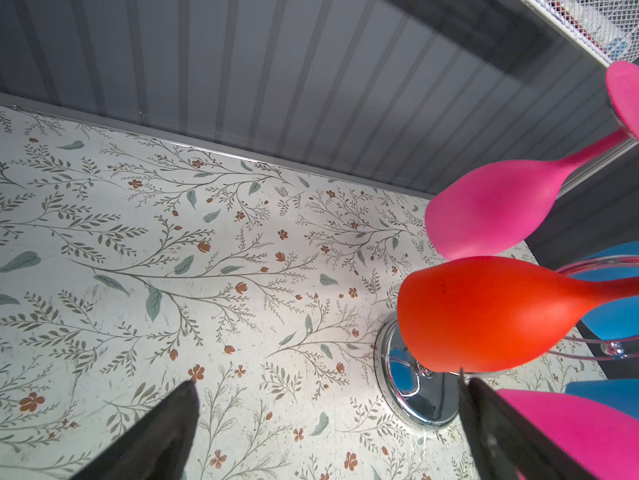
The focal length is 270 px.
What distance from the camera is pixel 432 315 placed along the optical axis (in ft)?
0.651

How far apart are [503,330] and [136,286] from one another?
0.362 metres

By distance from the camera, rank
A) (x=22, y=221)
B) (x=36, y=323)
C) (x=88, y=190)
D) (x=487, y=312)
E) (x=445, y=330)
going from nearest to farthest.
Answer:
1. (x=487, y=312)
2. (x=445, y=330)
3. (x=36, y=323)
4. (x=22, y=221)
5. (x=88, y=190)

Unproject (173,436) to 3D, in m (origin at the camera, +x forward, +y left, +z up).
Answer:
(0.081, 0.043, -0.054)

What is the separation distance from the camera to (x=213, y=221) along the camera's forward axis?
0.402 m

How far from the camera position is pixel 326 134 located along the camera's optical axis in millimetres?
527

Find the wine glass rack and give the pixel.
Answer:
(424, 399)

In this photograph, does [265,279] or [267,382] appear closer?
[267,382]

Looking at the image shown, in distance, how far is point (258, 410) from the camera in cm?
30.1

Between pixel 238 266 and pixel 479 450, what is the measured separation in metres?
0.339

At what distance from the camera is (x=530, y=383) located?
18.55 inches

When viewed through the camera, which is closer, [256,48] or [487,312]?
[487,312]

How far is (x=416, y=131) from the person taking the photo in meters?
0.547

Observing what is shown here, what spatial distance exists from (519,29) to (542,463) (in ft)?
1.862

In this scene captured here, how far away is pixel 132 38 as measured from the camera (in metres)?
0.369

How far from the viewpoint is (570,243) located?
2.310 ft

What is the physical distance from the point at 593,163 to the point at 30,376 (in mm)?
1091

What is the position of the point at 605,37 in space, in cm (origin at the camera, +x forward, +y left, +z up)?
(33.3, -37.2, 24.5)
